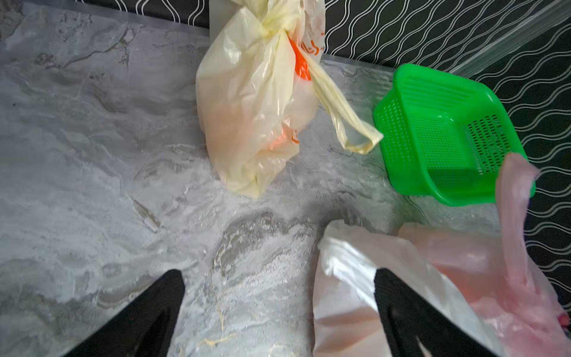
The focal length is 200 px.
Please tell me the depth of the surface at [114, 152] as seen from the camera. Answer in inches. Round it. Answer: 10
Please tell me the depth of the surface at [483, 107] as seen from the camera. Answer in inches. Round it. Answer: 20
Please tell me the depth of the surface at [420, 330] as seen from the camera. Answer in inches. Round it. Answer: 3
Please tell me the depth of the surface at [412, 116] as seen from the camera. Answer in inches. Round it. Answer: 20
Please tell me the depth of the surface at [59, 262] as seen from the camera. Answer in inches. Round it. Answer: 9
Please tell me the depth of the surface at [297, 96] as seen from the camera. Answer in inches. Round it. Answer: 9
